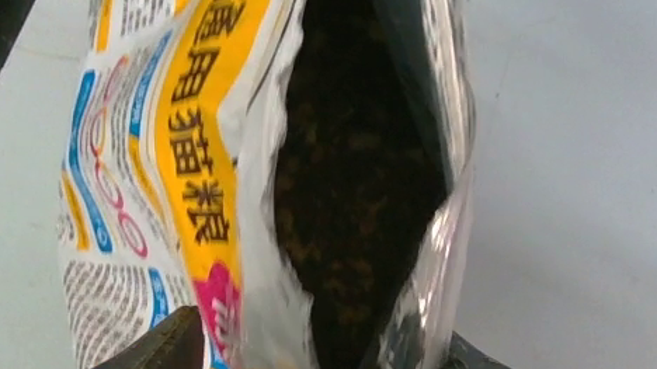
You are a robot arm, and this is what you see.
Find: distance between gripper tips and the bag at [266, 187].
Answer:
4.4cm
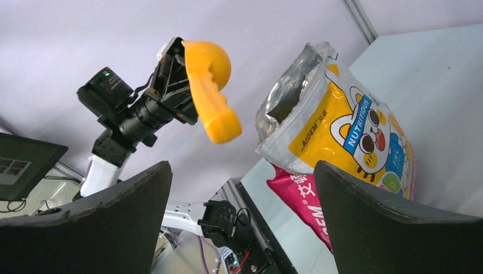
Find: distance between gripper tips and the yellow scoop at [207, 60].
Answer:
13.8cm
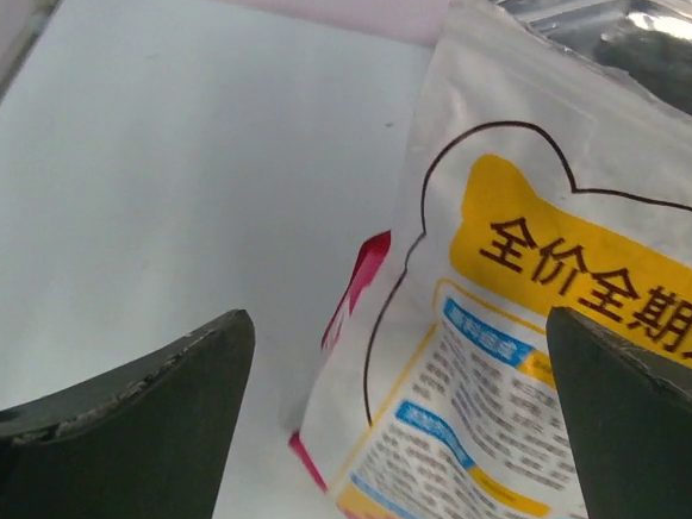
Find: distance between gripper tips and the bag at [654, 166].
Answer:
8.0cm
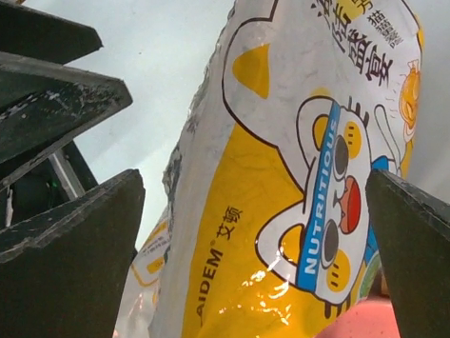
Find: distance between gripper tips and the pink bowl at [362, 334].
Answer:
28.4cm
